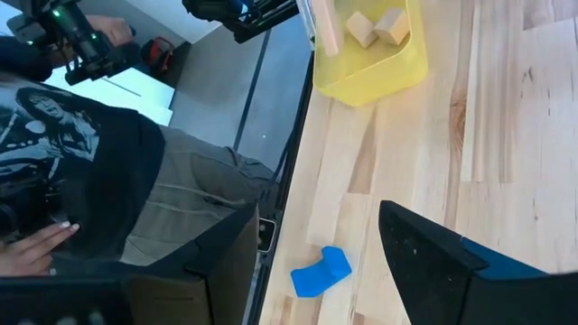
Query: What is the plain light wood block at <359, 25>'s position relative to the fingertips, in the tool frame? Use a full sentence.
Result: Your fingertips get to the plain light wood block at <359, 25> if you move the hand 79 mm to the right, 92 mm up and 352 mm forward.
